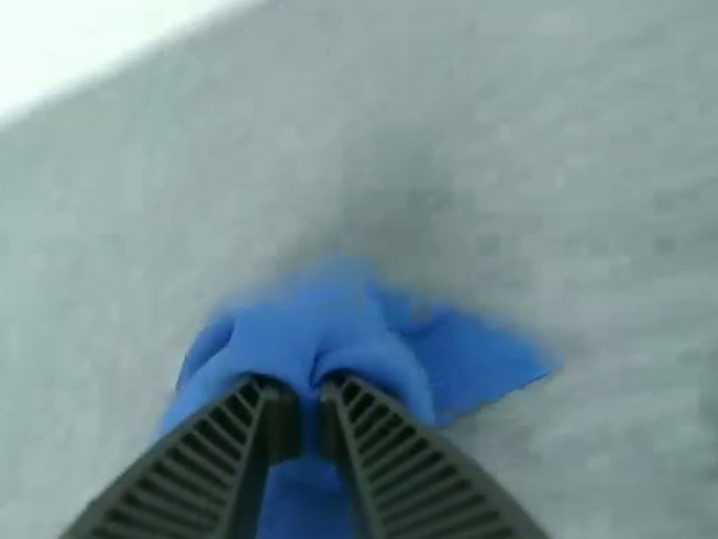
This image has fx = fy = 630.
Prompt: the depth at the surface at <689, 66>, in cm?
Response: 41.1 cm.

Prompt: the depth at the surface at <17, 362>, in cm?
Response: 36.0 cm.

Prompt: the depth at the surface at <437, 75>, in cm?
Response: 41.7 cm.

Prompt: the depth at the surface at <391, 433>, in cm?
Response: 10.6 cm.

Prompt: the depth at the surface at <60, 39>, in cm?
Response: 37.6 cm.

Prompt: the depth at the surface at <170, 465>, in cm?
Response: 9.5 cm.

